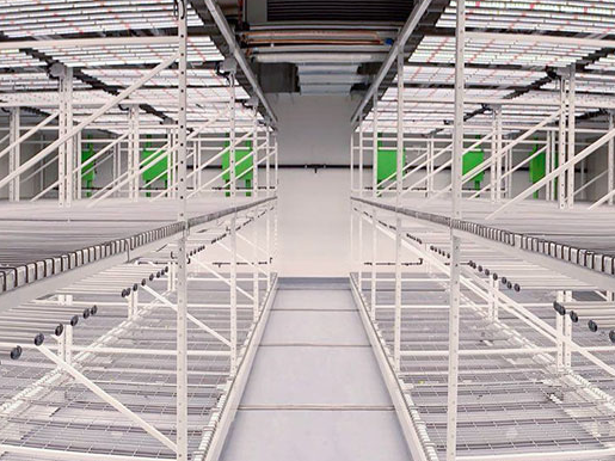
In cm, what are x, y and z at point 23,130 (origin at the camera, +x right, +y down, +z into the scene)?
(-367, -128, 837)

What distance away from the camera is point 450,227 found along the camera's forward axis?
3038mm

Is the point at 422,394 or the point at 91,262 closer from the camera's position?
the point at 91,262

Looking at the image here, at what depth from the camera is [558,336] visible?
11.6ft

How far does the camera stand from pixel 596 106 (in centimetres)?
612

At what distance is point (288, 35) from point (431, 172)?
112 inches

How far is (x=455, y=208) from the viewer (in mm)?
2954

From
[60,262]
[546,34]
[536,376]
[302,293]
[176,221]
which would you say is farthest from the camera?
[302,293]

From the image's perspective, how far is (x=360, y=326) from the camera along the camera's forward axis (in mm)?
7318

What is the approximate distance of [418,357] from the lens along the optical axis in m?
5.66

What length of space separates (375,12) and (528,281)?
137 inches

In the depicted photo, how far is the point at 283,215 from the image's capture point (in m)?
10.7

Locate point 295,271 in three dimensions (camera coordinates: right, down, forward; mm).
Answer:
(-187, 675, 10372)

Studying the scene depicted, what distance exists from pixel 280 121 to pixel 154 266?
7.10m

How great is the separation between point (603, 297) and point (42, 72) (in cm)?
569

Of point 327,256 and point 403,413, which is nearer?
point 403,413

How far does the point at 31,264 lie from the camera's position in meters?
1.43

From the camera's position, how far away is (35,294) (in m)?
1.45

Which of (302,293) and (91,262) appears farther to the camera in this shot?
(302,293)

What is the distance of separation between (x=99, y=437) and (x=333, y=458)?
4.63 ft

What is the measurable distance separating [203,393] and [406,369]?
5.53ft

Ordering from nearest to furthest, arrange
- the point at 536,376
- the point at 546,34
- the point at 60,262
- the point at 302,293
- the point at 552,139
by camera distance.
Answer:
the point at 60,262, the point at 546,34, the point at 536,376, the point at 552,139, the point at 302,293

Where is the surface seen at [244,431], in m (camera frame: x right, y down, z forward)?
(-0.42, 1.34, 4.21)
